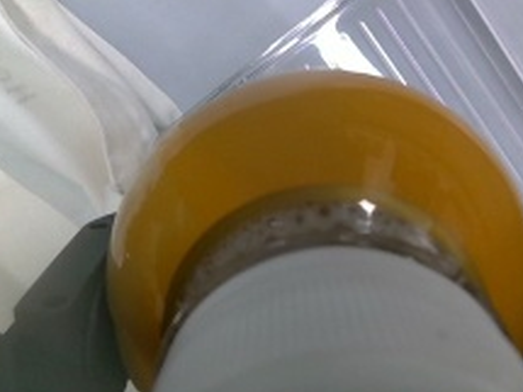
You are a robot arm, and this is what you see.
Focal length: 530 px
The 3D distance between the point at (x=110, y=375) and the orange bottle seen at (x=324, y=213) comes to 4.4 centimetres.
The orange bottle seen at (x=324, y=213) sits 7.2 centimetres from the camera.
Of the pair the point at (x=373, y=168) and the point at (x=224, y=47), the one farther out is the point at (x=224, y=47).
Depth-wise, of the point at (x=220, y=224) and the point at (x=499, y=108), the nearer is the point at (x=220, y=224).
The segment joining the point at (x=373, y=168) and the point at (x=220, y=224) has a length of 2.3 centimetres.
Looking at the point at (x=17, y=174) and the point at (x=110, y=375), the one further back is the point at (x=17, y=174).
